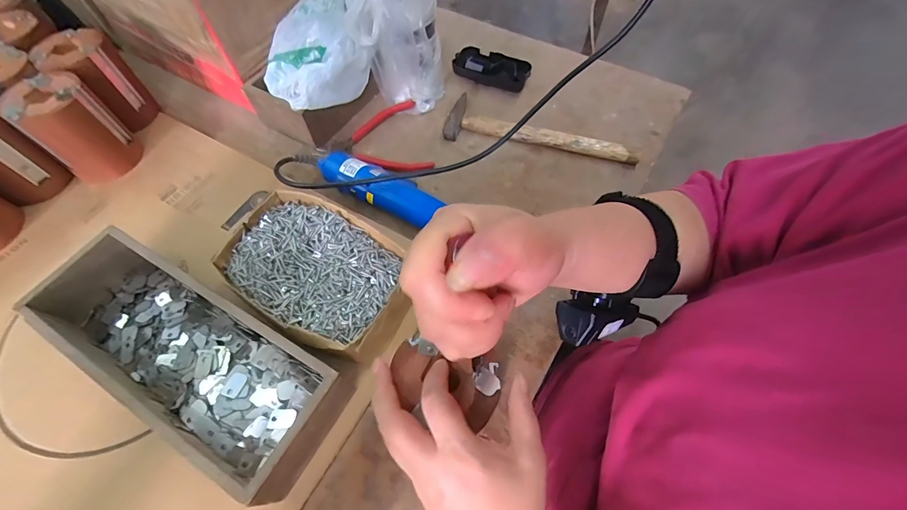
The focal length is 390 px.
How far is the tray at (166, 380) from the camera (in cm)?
34.1
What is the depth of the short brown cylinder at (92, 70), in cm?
49.3
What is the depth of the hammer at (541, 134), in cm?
50.4
